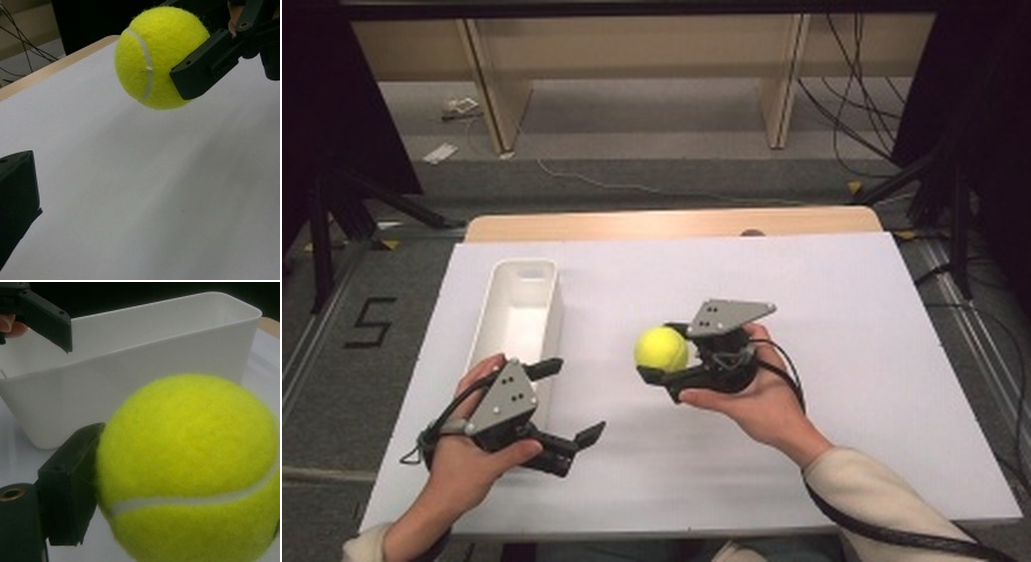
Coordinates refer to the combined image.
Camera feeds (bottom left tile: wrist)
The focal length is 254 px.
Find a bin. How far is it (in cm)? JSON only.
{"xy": [93, 392], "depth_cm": 23.6}
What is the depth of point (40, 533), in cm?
4.9
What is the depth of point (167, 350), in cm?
24.4
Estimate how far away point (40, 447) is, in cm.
25.7
